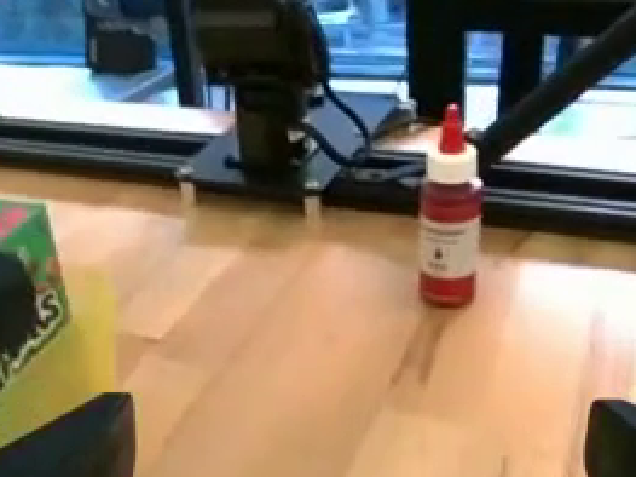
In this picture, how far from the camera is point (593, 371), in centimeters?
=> I'd say 41.9 cm.
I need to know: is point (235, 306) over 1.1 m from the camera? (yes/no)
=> No.
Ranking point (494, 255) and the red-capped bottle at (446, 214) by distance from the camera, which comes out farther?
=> Point (494, 255) sits farther back.
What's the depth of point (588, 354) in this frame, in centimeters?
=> That's 43.4 cm.
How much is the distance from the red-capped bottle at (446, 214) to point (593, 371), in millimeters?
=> I'd say 117 mm.
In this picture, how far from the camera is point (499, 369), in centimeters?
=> I'd say 42.4 cm.
